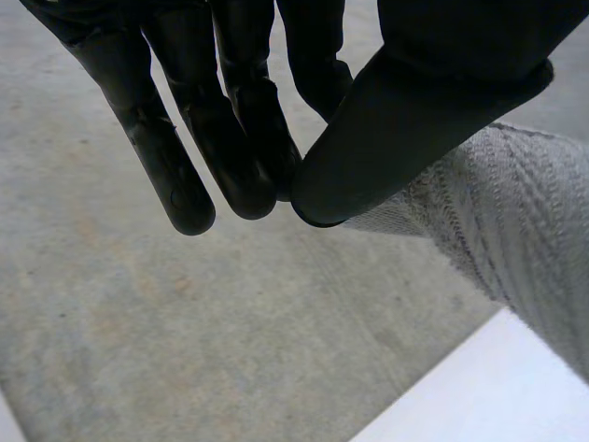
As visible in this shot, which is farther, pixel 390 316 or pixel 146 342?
pixel 390 316

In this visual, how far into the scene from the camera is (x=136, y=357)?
24.94 inches

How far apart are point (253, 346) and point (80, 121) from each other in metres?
0.54

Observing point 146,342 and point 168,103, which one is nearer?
point 146,342

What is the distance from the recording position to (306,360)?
691 millimetres

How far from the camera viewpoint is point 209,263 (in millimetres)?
695

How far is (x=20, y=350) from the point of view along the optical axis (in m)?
0.60

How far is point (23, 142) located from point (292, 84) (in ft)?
1.79

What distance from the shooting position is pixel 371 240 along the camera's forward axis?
2.541 feet

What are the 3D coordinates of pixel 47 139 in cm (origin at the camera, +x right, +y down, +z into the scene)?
(-46.5, -15.3, 68.6)

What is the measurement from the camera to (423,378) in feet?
2.36

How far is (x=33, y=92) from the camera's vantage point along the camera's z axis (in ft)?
2.30

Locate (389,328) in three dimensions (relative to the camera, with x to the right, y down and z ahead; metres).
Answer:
(0.193, 0.217, 0.738)

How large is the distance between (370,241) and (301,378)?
1.003 ft

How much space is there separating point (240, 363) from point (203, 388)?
7.6 centimetres

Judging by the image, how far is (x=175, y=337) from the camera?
653mm

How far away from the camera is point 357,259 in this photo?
2.488 ft

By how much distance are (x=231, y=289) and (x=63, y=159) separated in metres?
0.40

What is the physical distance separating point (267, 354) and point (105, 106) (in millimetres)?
576

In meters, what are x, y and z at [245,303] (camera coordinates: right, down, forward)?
(-0.093, 0.155, 0.691)
